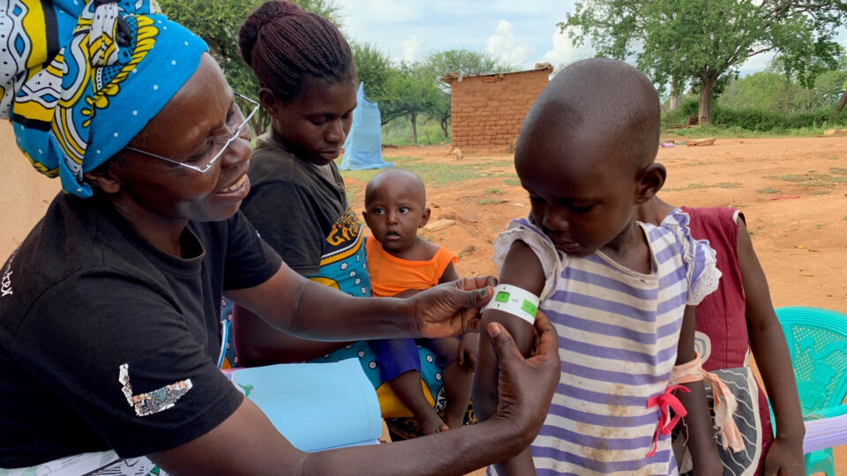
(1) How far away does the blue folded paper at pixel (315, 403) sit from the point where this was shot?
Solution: 88.2 centimeters
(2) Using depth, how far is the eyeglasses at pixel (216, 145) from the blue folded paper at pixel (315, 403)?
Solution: 36.1 centimeters
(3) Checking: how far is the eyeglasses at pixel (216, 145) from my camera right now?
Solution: 71.2 centimeters
